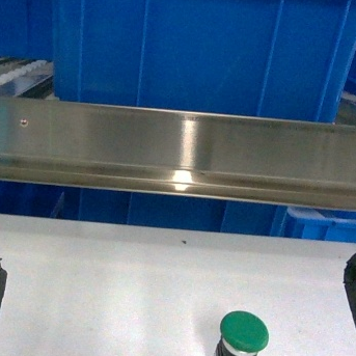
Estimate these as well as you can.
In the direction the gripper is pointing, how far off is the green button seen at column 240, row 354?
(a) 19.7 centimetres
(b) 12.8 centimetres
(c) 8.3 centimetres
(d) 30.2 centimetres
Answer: b
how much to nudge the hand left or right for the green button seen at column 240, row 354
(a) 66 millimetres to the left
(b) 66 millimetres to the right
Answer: b
